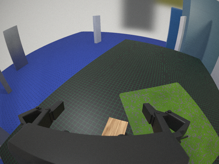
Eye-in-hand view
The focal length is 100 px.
How far does the spot at pixel [170, 37] sit from the block at [115, 127]?
A) 2.631 meters B) 4.472 meters C) 7.602 meters D) 1.548 meters
A
Tell me if the spot at pixel [45, 87] is beyond 2 meters from the camera.
A) Yes B) No
B
Distance of the hex key at [183, 138] relative to the spot at pixel [45, 87]?
A) 2.821 meters B) 1.733 meters
B
